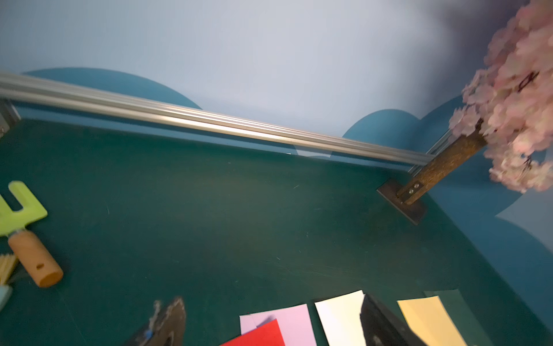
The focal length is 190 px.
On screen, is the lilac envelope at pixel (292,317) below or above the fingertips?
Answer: below
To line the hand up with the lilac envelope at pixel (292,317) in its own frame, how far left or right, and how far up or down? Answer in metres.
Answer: right: 0.031 m, down: 0.210 m
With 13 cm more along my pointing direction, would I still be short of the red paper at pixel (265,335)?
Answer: no
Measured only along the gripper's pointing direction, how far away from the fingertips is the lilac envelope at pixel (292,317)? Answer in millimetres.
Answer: 119 mm
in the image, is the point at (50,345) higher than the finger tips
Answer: no
